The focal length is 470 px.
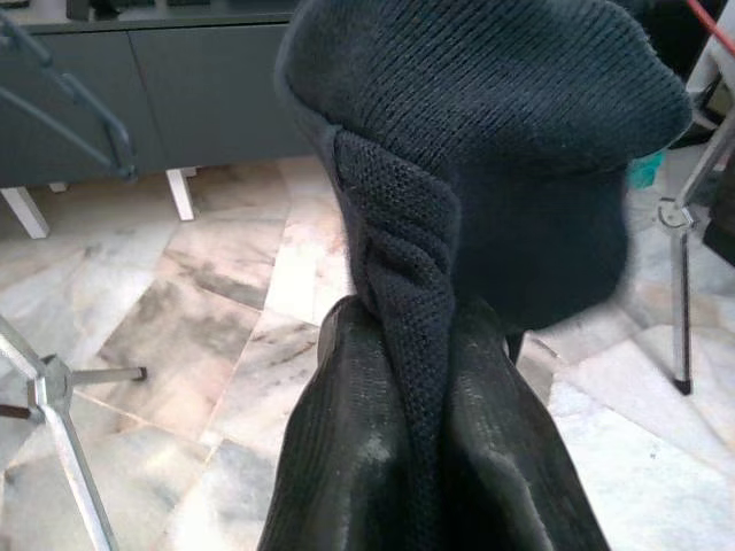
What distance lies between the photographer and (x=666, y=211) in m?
0.886

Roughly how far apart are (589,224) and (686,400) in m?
1.059

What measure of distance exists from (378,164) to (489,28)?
0.090 feet

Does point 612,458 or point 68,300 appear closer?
point 612,458

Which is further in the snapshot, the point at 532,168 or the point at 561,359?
the point at 561,359

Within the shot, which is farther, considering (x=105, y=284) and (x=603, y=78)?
(x=105, y=284)

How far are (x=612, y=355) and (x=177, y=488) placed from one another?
91.2cm

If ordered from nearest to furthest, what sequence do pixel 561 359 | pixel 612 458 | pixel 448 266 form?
pixel 448 266
pixel 612 458
pixel 561 359

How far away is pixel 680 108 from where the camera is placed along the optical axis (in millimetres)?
84

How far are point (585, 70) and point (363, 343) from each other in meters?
0.059

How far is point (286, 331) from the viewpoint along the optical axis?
1.033 m

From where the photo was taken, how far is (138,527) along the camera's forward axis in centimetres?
74.3

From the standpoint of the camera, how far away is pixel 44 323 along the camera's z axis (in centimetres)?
102.3

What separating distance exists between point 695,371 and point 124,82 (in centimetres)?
135.3

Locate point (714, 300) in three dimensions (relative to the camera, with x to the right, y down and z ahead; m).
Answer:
(0.861, 0.061, 1.158)

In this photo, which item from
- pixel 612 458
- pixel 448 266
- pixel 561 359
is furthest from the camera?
pixel 561 359

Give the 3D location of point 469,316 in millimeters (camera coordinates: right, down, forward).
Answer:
(16, 7, 75)

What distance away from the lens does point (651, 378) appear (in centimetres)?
97.6

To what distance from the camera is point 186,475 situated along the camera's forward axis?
2.634ft

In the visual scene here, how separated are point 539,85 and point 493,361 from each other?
0.046 meters

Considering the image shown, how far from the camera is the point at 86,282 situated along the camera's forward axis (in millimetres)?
1114

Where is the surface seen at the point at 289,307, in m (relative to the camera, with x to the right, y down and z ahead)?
(-0.192, 0.073, 1.085)

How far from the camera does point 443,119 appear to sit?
72 mm
